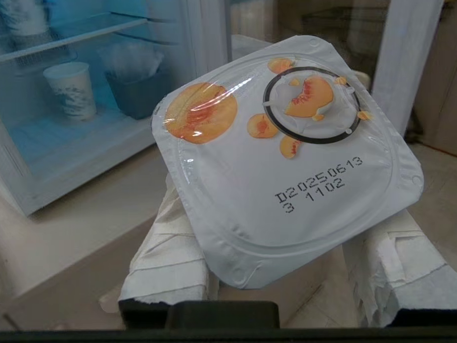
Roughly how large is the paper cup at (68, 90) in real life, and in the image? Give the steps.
True size ≈ 10.0 cm
Edge pixels: (64, 63), (74, 119)
Size in the image = √((74 − 64)² + (119 − 63)²) = 57 px
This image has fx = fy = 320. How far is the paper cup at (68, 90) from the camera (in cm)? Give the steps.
Distance from the camera = focal length × true size / size in the image = 320 × 10.0 / 57 = 56.1 cm
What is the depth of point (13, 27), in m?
0.513
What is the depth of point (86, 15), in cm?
62.4
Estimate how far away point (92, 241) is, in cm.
43.9
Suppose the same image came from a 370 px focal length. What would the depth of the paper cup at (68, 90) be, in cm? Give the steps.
Distance from the camera = focal length × true size / size in the image = 370 × 10.0 / 57 = 64.9 cm
